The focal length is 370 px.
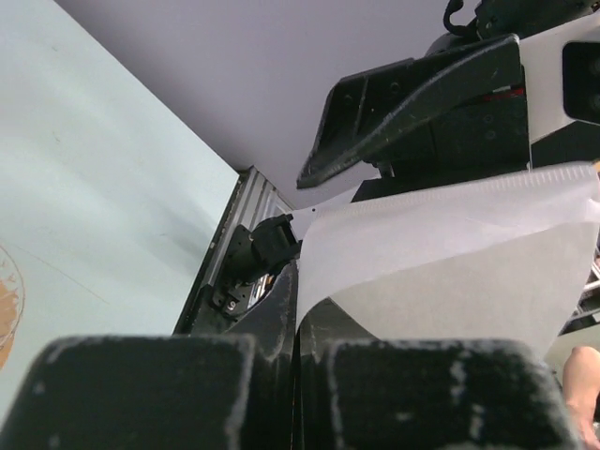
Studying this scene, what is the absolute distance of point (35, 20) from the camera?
57.8 cm

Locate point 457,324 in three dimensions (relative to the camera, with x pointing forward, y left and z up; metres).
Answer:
(0.133, -0.056, -0.035)

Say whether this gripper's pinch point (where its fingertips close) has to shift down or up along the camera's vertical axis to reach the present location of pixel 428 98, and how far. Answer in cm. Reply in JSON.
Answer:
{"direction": "up", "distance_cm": 8.1}

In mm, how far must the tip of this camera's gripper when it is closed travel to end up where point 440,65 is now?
128

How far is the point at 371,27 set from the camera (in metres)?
0.677

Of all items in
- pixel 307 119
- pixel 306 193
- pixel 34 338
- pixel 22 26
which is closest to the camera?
pixel 34 338

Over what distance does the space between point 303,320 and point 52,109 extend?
1.962ft

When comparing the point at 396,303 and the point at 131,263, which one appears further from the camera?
the point at 131,263

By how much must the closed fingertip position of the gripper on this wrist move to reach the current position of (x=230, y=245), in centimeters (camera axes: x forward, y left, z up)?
(51.8, 13.1, -1.4)

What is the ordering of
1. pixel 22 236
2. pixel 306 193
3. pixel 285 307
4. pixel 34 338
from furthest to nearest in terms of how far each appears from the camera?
pixel 306 193, pixel 22 236, pixel 34 338, pixel 285 307

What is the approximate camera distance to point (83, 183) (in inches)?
19.90

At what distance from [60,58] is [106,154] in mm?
180

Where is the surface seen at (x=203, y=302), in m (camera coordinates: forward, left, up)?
(0.563, 0.153, -0.115)

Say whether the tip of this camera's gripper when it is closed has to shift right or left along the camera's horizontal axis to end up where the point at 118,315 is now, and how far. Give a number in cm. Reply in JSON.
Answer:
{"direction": "left", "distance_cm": 22.9}

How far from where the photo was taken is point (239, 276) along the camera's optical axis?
24.85 inches

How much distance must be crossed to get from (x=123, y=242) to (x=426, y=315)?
0.480m

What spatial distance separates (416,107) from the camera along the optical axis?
0.594ft

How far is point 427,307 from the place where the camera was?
133 millimetres

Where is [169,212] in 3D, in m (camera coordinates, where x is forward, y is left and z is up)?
(0.605, 0.222, 0.025)

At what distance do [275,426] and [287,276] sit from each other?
2.66 inches

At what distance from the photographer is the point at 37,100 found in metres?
0.511

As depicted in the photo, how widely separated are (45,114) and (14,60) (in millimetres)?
90

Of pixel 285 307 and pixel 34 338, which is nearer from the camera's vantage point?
pixel 285 307

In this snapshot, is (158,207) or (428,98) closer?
(428,98)

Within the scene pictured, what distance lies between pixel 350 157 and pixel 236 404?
0.515 ft

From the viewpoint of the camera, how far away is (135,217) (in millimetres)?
547

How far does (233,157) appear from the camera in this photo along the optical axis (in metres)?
0.874
